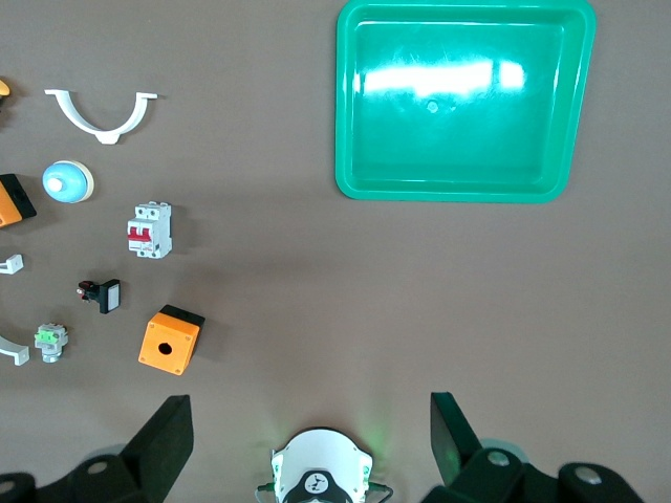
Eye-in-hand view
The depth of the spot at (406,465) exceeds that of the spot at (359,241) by 13.0 cm.
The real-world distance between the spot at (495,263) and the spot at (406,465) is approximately 42.5 cm.
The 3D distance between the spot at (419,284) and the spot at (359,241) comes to 12.2 cm.
